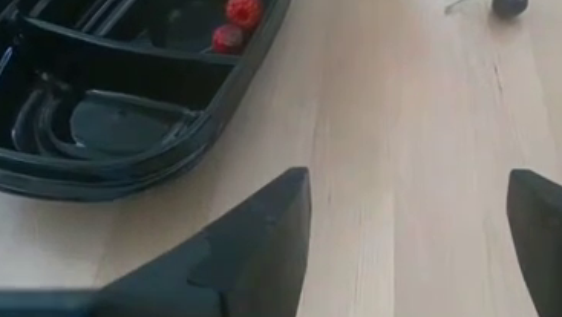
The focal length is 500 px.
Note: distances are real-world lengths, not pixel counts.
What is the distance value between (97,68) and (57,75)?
2.8 centimetres

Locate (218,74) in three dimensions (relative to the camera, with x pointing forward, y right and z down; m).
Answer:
(0.272, -0.032, -0.045)

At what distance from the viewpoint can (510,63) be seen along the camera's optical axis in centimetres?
31.0

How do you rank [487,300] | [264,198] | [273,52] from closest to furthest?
[264,198]
[487,300]
[273,52]

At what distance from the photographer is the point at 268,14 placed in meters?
0.274

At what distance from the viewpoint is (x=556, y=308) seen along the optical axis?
0.261ft

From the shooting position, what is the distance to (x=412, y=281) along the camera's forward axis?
0.780ft

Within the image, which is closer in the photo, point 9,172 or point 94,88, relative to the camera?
point 9,172

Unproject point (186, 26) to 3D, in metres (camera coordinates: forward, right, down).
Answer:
(0.350, -0.064, -0.091)

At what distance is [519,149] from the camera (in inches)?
10.73

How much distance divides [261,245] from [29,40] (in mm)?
268

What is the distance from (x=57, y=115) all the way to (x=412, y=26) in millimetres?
230

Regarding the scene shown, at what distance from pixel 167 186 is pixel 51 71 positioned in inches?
3.86

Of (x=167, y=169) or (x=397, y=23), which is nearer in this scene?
(x=167, y=169)

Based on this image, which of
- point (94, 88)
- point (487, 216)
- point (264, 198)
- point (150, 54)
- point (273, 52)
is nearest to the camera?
point (264, 198)

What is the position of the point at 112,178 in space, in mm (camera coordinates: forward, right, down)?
(228, -71, 8)

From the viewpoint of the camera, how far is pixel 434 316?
0.747ft

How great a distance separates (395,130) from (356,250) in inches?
3.11

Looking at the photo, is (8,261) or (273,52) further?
(273,52)

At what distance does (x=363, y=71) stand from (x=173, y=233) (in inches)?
5.94

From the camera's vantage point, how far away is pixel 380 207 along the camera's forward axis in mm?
261

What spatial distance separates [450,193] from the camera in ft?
0.858

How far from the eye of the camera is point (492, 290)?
231mm
